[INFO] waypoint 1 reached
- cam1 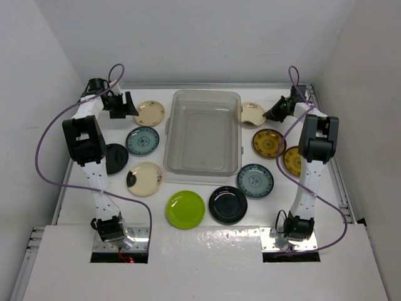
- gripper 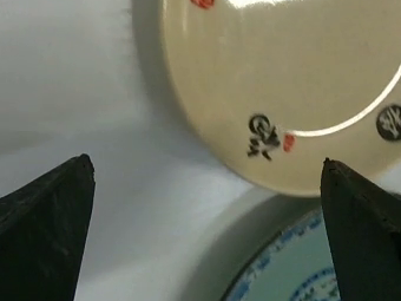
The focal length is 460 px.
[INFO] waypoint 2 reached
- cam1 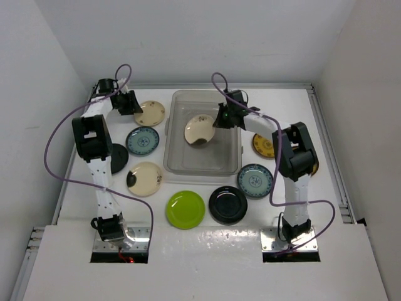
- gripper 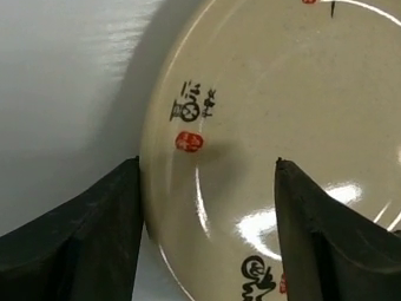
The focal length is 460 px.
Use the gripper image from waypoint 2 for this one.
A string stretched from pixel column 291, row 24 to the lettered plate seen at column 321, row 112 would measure 3.6 cm.
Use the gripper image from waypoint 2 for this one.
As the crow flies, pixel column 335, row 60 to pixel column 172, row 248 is 8.6 cm.
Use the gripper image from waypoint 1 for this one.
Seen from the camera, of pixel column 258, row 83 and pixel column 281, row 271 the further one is pixel column 281, row 271.
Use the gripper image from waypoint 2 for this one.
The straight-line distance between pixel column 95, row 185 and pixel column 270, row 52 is 7.4 cm.
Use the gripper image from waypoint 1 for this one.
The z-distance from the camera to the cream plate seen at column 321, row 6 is 18.5 cm.
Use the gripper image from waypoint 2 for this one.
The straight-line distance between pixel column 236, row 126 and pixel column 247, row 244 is 4.3 cm.
